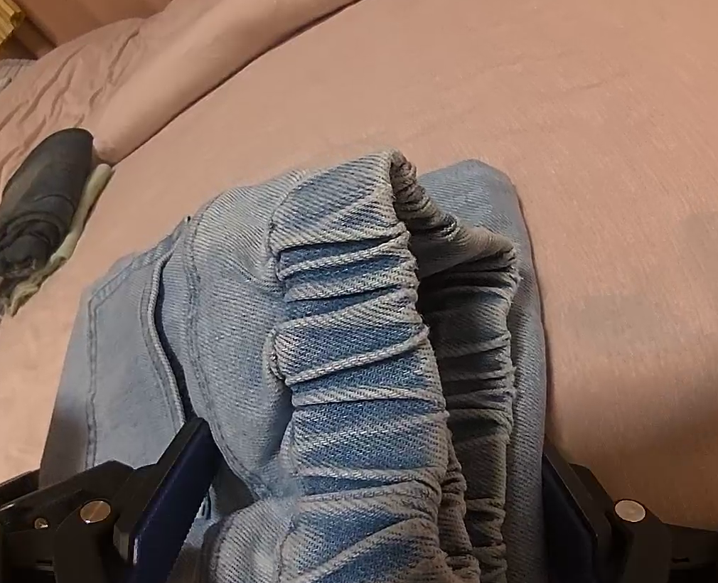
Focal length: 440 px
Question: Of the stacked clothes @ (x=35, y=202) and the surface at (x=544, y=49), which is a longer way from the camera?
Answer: Farther: the stacked clothes @ (x=35, y=202)

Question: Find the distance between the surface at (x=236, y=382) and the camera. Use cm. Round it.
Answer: Its depth is about 10 cm.

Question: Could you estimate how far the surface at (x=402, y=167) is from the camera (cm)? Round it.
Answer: Around 9 cm.

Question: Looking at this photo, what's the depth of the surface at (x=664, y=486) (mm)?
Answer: It's about 71 mm away.

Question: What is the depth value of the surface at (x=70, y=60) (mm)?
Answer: About 837 mm from the camera.

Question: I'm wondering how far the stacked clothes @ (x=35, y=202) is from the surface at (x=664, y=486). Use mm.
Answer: Around 633 mm, point to point.

